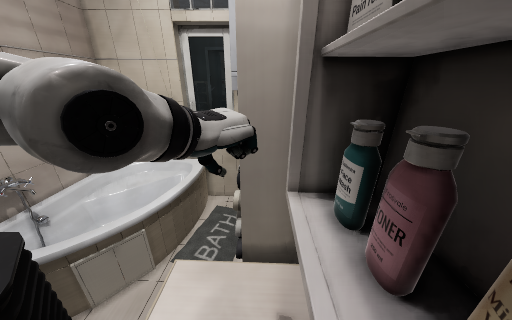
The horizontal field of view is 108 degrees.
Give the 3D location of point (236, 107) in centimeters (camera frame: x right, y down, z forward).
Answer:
(-21.5, -57.8, 205.7)

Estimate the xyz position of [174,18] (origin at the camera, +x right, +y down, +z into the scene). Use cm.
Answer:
(-77.0, -133.8, 176.7)

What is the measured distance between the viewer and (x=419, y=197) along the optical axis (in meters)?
0.138

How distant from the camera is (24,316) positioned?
16.62 inches

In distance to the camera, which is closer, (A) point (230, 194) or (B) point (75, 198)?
(B) point (75, 198)

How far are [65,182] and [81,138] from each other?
87.37 inches

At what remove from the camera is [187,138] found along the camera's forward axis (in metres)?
0.183

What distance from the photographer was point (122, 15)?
1775mm

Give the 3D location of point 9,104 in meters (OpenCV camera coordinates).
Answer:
(-0.130, -0.029, 0.099)

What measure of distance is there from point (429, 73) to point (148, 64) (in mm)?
2325

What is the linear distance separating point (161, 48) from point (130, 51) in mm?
325

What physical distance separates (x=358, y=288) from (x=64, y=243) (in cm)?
156.0

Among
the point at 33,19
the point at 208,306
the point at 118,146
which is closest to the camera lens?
the point at 118,146

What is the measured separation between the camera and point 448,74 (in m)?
0.202

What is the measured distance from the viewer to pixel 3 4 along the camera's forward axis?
123.8 centimetres

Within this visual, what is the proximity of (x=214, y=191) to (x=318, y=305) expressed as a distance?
7.926 feet

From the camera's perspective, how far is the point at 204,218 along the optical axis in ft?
6.828

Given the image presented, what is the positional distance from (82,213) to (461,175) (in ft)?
7.658

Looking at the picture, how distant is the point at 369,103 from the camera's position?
0.898 ft

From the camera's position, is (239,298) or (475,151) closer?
(475,151)

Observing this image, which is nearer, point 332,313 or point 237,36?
point 332,313

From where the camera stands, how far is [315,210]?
0.287 m

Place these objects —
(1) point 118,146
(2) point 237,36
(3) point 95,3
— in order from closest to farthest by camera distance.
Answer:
(1) point 118,146
(2) point 237,36
(3) point 95,3
